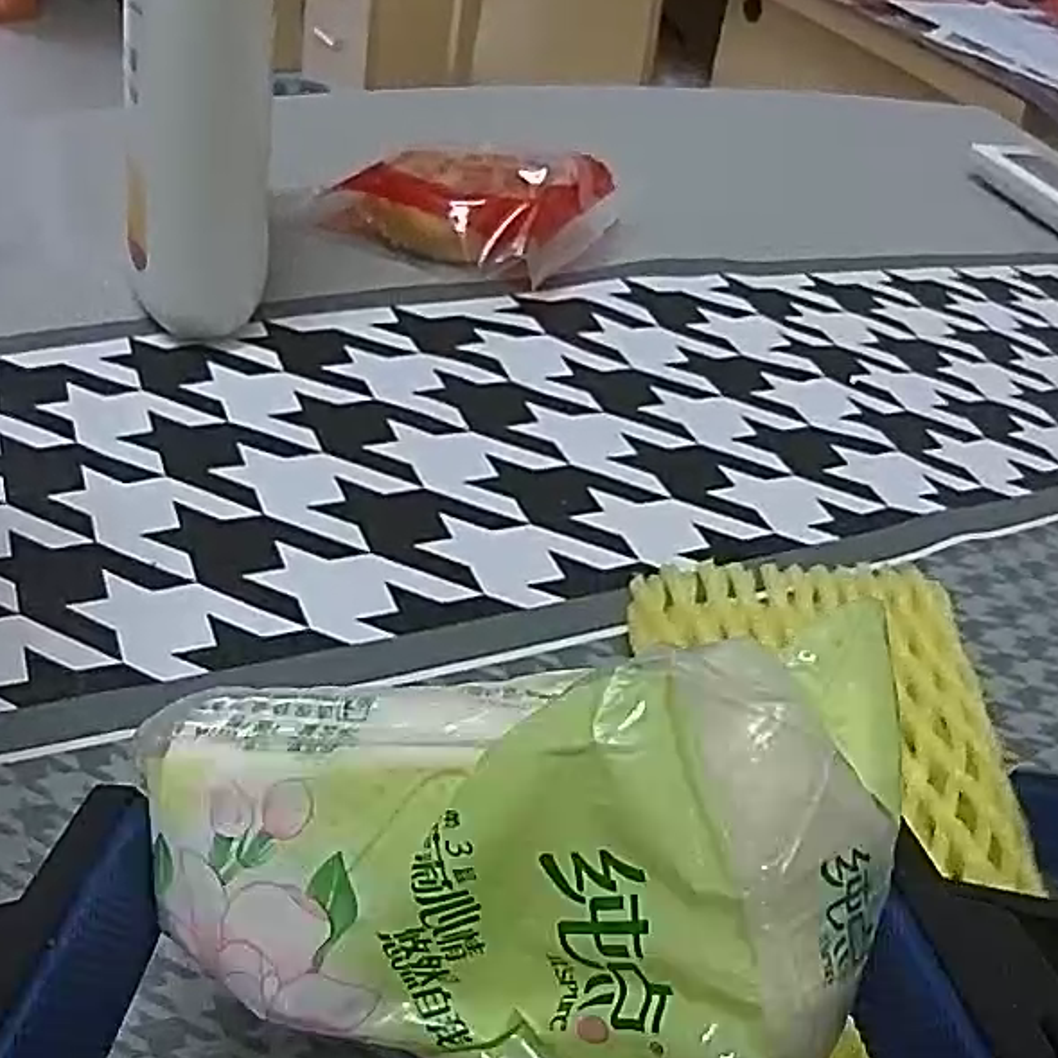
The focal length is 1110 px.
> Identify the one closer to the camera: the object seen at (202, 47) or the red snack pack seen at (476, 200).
The object seen at (202, 47)
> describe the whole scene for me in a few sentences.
a green plastic pack with pink flowers and chinese writing sits between two dark blue and black gripper jaws, with yellow foam netting behind it. a black and white patterned strip runs across the gray table, and a white bottle and a clear and red wrapped snack stand farther back. some wooden furniture is visible in the background.
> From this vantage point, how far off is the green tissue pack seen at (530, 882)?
9.5 cm
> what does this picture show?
a gripper's jaws are around a green plastic-wrapped pack on a table, with other items nearby.
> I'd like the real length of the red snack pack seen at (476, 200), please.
8.8 cm
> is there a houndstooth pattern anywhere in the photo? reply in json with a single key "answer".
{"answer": "yes"}
